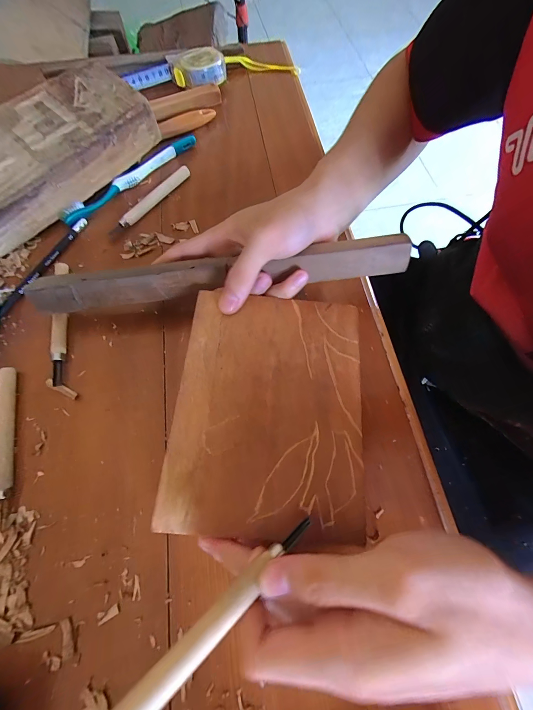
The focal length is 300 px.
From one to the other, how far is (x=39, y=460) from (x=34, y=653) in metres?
0.119

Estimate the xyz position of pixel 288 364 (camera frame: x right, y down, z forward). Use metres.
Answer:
(0.016, 0.007, 0.221)

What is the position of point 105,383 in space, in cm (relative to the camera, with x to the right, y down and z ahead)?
(-14.0, 2.5, 25.8)

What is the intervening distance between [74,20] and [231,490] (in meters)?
1.367

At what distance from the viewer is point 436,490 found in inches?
8.85

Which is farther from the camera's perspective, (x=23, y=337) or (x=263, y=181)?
(x=263, y=181)

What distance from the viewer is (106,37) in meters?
0.910

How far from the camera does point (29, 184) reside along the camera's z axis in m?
0.283

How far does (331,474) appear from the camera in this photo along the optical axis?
19.7cm

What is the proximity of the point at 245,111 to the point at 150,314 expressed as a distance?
1.084 ft

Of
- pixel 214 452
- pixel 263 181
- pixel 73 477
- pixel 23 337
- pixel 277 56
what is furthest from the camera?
pixel 277 56

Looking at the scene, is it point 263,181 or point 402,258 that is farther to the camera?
point 263,181

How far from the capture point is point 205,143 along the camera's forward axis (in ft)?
1.219

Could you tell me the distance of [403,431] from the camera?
0.241 m

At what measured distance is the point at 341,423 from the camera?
0.209 metres

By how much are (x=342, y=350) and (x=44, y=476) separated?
0.248 m

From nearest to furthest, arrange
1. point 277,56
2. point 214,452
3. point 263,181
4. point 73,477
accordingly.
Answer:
point 214,452 < point 73,477 < point 263,181 < point 277,56

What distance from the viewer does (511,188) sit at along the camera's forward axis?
7.87 inches

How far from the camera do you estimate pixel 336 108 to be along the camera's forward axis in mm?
1445

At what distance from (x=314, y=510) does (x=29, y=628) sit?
0.199 meters

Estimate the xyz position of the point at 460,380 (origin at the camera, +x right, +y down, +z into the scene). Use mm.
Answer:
(228, 30, 347)

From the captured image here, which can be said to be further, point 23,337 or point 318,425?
point 23,337

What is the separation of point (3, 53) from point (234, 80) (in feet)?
2.913
